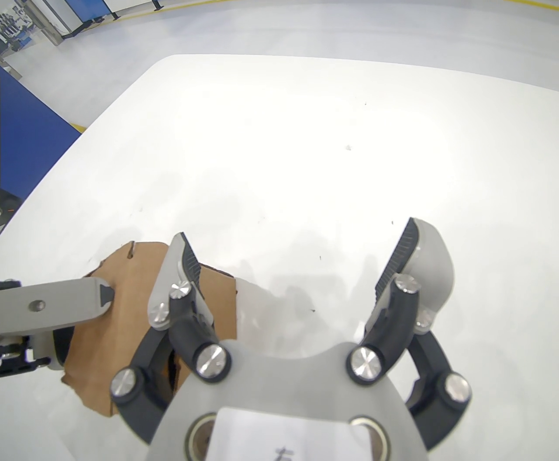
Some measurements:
Question: I'd like the distance from the camera to the spot at pixel <447, 324>. I need it in centimeters.
Answer: 16.0

Question: How much distance separates the camera from the spot at pixel <395, 29>? I need it in centimeters.
Answer: 150.0

Question: From the camera, how far is the spot at pixel <83, 76>? I need it in centimeters.
Answer: 248.7

Question: Please verify whether the lens is less than 50 centimetres from the spot at pixel <353, 159>.
Answer: yes

Question: Estimate the camera's range to the spot at pixel <179, 343>. I need it in centimeters.
Answer: 6.8

